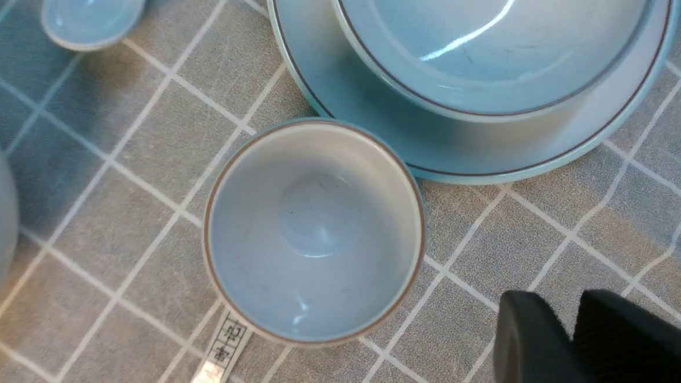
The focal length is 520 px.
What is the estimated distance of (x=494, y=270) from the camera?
0.249 meters

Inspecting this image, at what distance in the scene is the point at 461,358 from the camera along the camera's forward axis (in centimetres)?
24.9

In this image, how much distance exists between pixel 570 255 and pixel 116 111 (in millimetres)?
223

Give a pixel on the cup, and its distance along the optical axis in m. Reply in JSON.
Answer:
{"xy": [314, 231], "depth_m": 0.230}

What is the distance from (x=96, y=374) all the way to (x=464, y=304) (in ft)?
0.570

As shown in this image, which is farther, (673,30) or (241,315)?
(673,30)

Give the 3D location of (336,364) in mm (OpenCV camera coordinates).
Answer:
(-2, 81, 247)

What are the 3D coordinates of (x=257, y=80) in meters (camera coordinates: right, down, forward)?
(-0.038, -0.052, 0.247)

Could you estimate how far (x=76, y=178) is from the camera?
0.803 ft

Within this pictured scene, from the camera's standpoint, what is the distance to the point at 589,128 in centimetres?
23.8

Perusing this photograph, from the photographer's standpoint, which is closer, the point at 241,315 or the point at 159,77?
the point at 241,315

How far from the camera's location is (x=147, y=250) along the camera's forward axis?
0.244 m

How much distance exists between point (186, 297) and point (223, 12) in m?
0.133

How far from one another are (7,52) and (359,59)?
0.527ft

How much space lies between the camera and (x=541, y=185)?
0.818 ft

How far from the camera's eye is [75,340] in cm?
24.5

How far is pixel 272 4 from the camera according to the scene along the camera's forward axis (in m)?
0.233
